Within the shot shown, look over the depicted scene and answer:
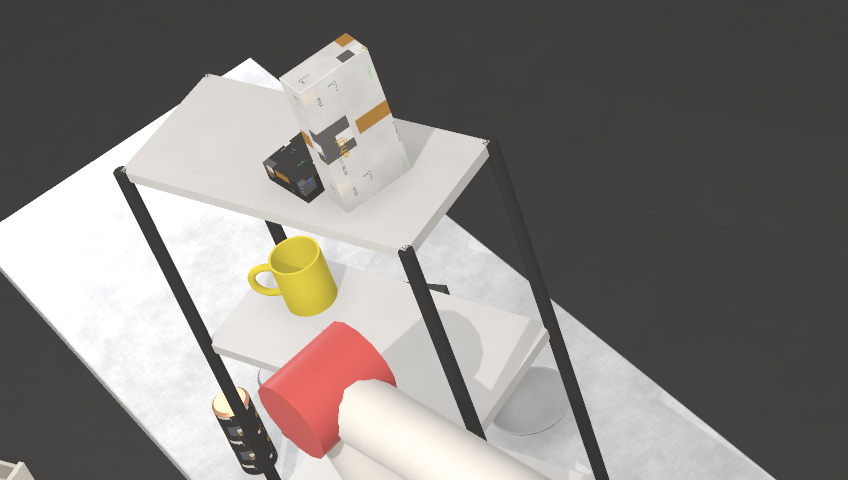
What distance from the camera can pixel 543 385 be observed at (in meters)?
2.94

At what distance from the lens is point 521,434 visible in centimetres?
287.0

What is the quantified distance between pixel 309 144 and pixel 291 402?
0.28 metres

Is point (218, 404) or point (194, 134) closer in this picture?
point (194, 134)

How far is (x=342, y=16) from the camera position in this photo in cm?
523.6

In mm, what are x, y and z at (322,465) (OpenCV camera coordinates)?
(-138, 307, 2937)

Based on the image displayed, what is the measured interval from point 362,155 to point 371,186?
0.04 metres

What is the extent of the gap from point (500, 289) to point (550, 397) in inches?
9.25

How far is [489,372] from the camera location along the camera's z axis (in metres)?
2.56

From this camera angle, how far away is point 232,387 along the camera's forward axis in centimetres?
277.0

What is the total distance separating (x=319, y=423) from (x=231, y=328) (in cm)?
42.7

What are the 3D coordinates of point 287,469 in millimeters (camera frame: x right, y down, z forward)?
(-188, 316, 2969)

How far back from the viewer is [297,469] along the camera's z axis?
2.94 meters

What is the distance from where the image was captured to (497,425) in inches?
113.95

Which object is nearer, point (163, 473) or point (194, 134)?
point (194, 134)

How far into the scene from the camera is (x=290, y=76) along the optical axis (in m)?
2.26
